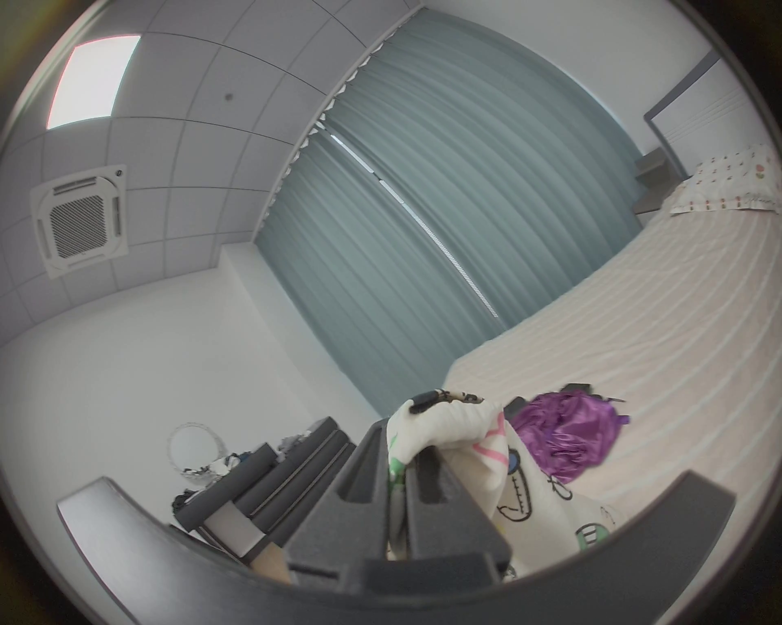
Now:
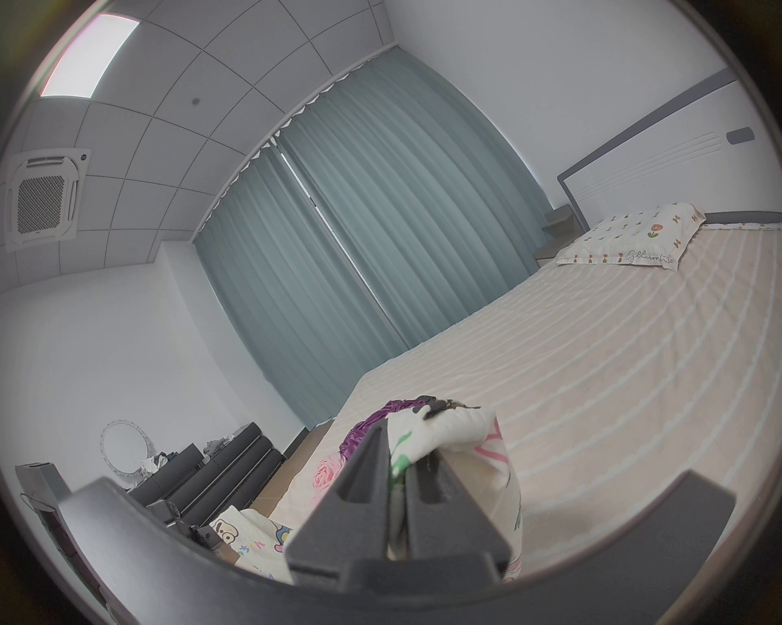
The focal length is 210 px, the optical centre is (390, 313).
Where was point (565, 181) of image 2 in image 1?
[653, 120]
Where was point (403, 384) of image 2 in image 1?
[524, 371]
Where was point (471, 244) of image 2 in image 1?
[566, 201]
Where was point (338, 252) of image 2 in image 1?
[414, 227]
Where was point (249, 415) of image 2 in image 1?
[325, 409]
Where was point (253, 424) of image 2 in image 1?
[329, 418]
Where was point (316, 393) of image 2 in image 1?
[397, 385]
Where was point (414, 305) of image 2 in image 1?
[508, 278]
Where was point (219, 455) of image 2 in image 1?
[294, 452]
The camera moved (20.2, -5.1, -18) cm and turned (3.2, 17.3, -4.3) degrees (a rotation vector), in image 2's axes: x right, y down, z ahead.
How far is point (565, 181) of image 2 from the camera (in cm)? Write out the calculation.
Same point in image 1: (653, 120)
Lens distortion: too large to triangulate
Depth by eye ≈ 98.4 cm
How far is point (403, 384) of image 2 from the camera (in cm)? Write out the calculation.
Same point in image 1: (524, 371)
Lens distortion: too large to triangulate
Depth by eye ≈ 100.6 cm
